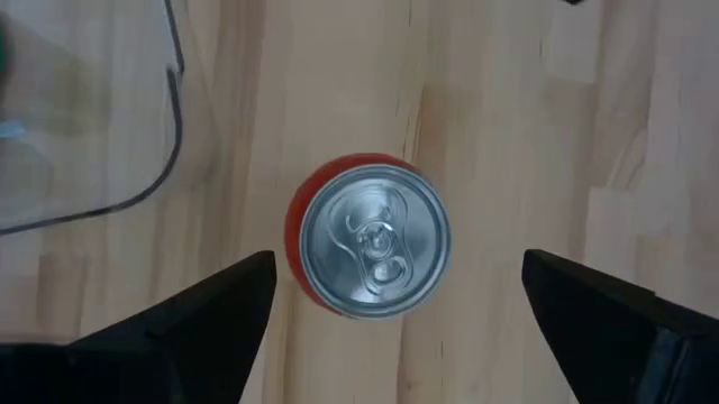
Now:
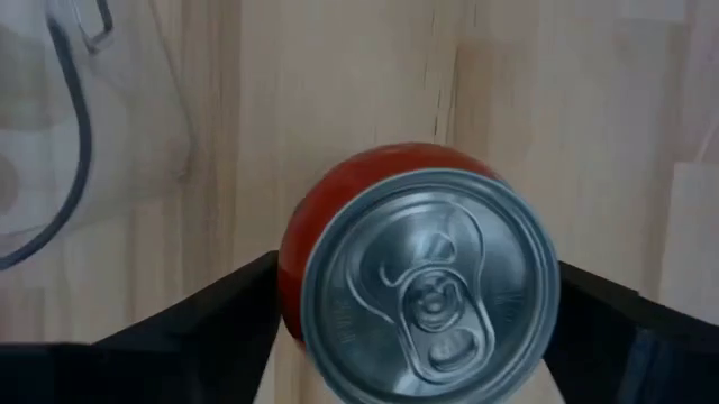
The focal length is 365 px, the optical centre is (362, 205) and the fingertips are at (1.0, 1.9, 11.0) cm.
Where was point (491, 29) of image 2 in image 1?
[448, 77]
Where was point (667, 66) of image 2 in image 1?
[582, 114]
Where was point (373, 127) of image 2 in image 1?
[354, 145]
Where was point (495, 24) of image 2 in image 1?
[453, 74]
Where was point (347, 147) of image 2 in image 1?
[332, 156]
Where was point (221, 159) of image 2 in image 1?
[237, 164]
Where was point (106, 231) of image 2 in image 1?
[142, 217]
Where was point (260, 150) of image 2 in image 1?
[268, 159]
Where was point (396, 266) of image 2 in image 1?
[355, 220]
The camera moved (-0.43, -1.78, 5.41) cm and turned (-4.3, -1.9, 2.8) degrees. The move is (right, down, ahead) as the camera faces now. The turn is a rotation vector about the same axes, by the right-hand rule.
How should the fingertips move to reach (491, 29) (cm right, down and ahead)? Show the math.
In image 1: (448, 77)
Lens distortion: small
Corrected for the turn = (448, 77) rotated by (4.3, 1.9, -2.8) degrees = (456, 40)
Shift in x = 456 - 491 = -35 px
Pixels from centre = 456 - 362 = 94 px
Depth = (focal length · move right - pixels from centre · move ahead) / shift = (365 · (-0.43) - 94 · 5.41) / (-35) = (-156.95 - 508.54) / (-35) = -665.49 / (-35) = 19.0 cm
Right of the camera ≈ 6.8 cm
Down from the camera ≈ -9.3 cm
Offset = (right, down, depth) - fingertips = (6.8, -9.3, 19.0) - (1.0, 1.9, 11.0) = (5.8, -11.2, 8.0) cm
Between the fingers? no
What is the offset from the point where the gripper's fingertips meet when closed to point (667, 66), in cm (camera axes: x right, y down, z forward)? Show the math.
In image 1: (582, 114)
Lens distortion: small
Corrected for the turn = (582, 114) rotated by (4.3, 1.9, -2.8) degrees = (599, 70)
Shift in x = 599 - 667 = -68 px
Pixels from centre = 599 - 362 = 237 px
Depth = (focal length · move right - pixels from centre · move ahead) / shift = (365 · (-0.43) - 237 · 5.41) / (-68) = (-156.95 - 1282.17) / (-68) = -1439.12 / (-68) = 21.2 cm
Right of the camera ≈ 18.0 cm
Down from the camera ≈ -8.2 cm
Offset = (right, down, depth) - fingertips = (18.0, -8.2, 21.2) - (1.0, 1.9, 11.0) = (17.0, -10.1, 10.2) cm
Between the fingers? no
